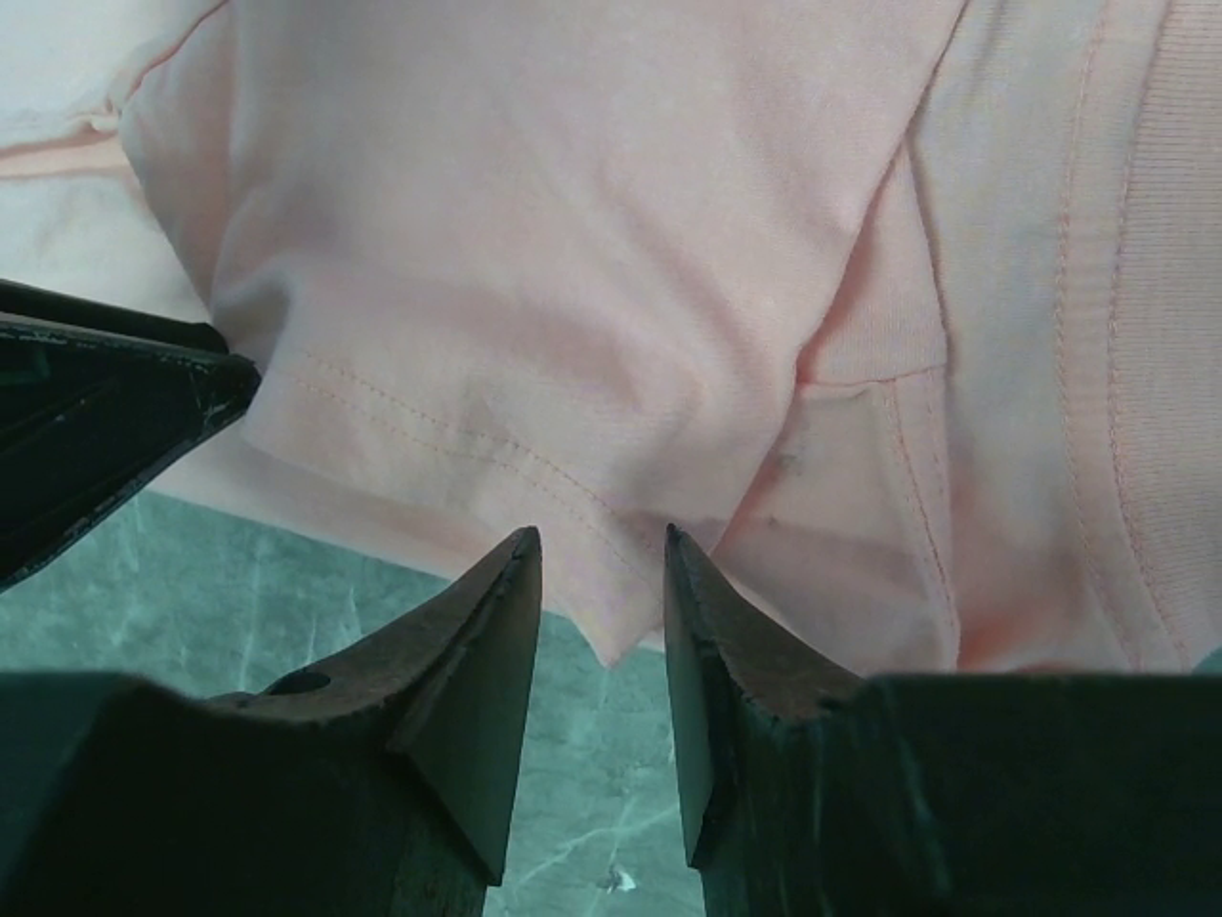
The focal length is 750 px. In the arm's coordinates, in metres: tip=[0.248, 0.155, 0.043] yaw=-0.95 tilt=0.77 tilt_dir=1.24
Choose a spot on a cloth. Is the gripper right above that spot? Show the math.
Cloth: at (833, 287)
Spot straight below the gripper: (635, 524)
Offset right in the image ~ 0.035 m
Offset up in the image ~ 0.050 m
Image right, in the arm's axes = (cos(yaw), sin(yaw)) = (cos(-0.95), sin(-0.95)) = (0.582, -0.813)
Image up, in the arm's axes = (-sin(yaw), cos(yaw)) = (0.813, 0.582)
Move = offset right * image right + offset up * image up = 0.035 * (0.582, -0.813) + 0.050 * (0.813, 0.582) = (0.061, 0.001) m
Target = tip + move = (0.248, 0.155) + (0.061, 0.001) = (0.309, 0.156) m
Length of the move = sqrt(0.061**2 + 0.001**2) = 0.061 m
Lined up (within 0.02 m)? 0.061 >= 0.02, so no
